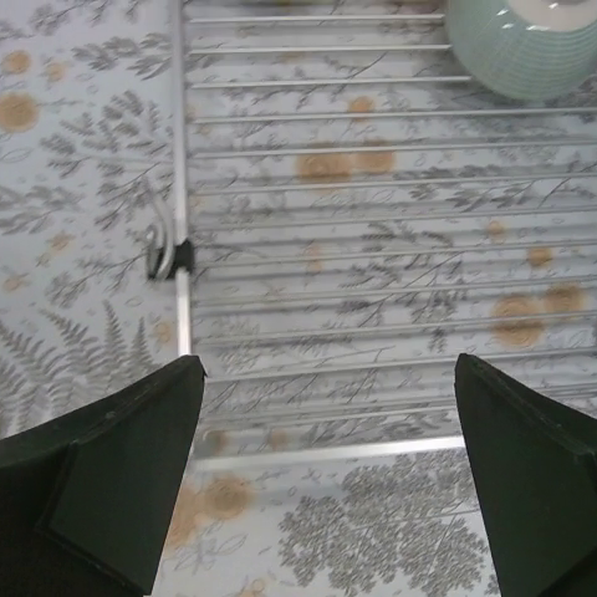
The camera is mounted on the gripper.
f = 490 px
Does reaching the dish rack at (x=407, y=224) mean moving the hand left or right?
Right

Approach-axis distance from fingertips to the pale mint bowl at (x=531, y=37), please. Report lengths in centimetres.
23.0cm

which way to nudge the arm for the pale mint bowl at (x=531, y=37), left or right
Right

Determine the axial distance between the fingertips and the dish rack at (x=407, y=224). Report lengths in centimetres.
19.5cm

